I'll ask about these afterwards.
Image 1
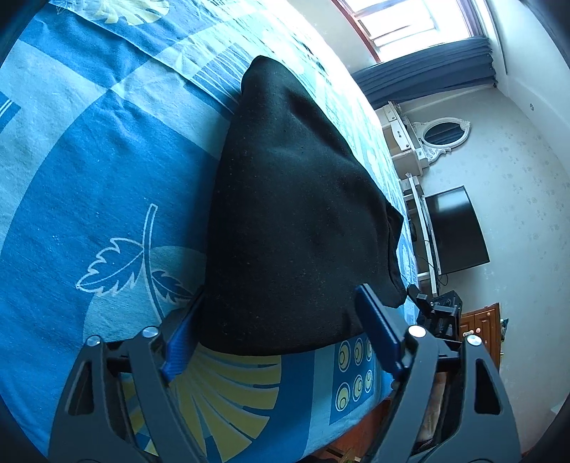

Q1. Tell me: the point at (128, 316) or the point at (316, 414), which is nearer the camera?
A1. The point at (128, 316).

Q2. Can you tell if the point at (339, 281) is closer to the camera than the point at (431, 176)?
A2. Yes.

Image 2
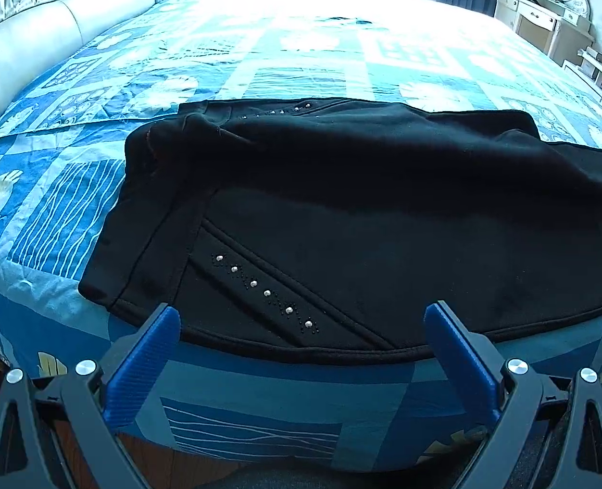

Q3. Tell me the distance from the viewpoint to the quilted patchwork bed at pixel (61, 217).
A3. 246mm.

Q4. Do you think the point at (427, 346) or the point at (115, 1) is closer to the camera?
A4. The point at (427, 346).

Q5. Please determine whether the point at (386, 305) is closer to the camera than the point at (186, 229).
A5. Yes.

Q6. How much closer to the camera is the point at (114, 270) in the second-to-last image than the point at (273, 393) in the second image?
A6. 112mm.

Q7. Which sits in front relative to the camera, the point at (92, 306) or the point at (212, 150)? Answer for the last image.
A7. The point at (92, 306).

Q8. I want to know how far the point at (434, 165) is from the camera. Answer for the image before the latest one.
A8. 2179mm.

